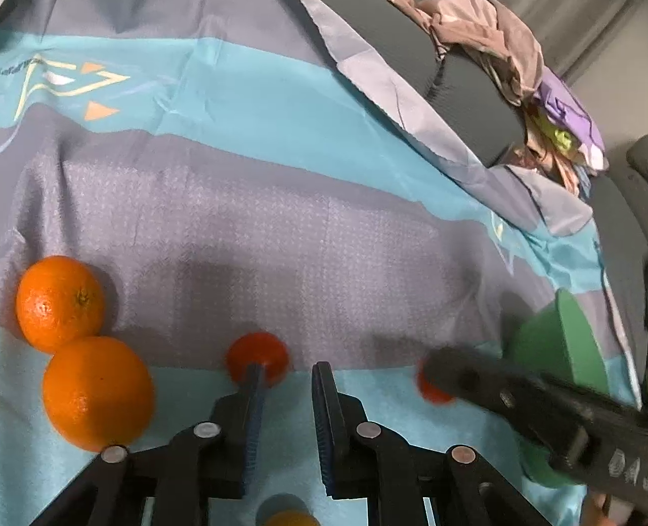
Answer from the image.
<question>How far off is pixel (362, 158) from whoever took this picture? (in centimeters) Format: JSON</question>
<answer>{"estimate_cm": 31.6}</answer>
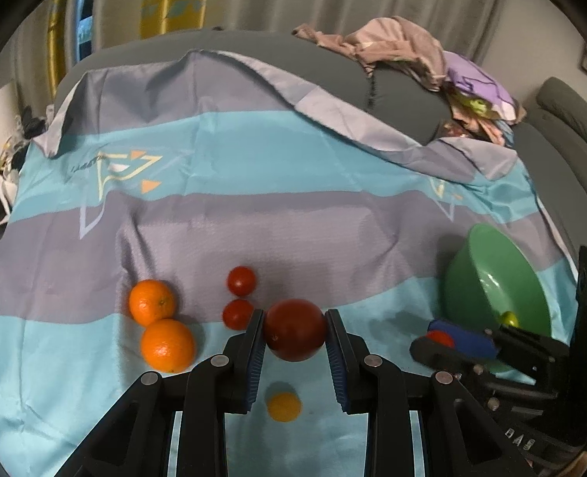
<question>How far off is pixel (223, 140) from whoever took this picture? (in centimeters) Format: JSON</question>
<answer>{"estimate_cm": 38.0}</answer>
